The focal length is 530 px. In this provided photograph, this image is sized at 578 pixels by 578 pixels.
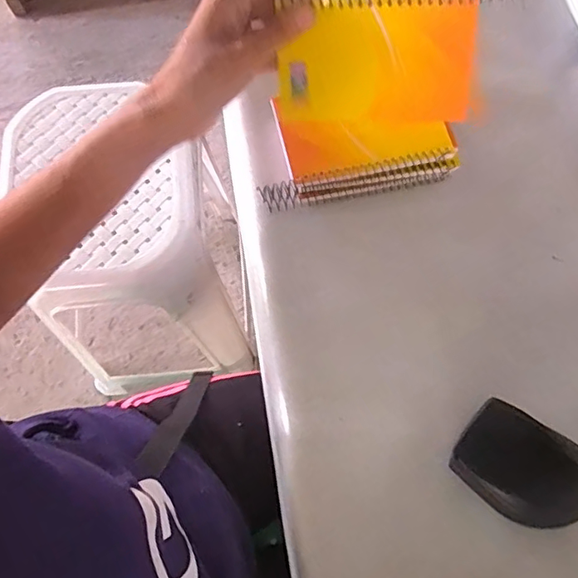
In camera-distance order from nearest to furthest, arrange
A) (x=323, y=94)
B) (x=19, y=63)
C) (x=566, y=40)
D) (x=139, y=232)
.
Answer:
(x=323, y=94), (x=566, y=40), (x=139, y=232), (x=19, y=63)

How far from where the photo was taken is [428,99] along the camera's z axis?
0.362 meters

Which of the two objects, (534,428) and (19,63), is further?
(19,63)

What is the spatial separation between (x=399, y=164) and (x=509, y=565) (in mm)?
294

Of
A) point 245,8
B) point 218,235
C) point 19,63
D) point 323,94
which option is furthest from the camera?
point 19,63

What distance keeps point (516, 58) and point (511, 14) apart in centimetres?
4.2

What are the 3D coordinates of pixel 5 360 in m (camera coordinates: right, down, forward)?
(-0.624, 0.158, 1.158)

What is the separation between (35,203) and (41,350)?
0.941 m

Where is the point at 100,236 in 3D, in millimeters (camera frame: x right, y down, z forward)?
(-247, -69, 688)

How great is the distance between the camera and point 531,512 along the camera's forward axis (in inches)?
13.67

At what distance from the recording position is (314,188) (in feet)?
1.350

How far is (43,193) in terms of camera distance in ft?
1.074

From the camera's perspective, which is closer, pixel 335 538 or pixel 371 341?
pixel 335 538

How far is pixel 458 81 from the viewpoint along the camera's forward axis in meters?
0.351

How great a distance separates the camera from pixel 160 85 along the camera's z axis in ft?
1.060

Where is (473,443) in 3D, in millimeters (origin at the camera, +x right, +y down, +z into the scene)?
(127, 107, 366)

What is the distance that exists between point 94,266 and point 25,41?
1.077m

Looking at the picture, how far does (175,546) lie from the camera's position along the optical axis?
0.325m

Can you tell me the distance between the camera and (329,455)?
0.383 m

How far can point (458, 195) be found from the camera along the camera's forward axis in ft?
1.470

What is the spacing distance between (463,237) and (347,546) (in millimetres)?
252

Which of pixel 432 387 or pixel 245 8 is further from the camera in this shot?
pixel 432 387

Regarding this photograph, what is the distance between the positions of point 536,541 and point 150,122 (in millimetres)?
372
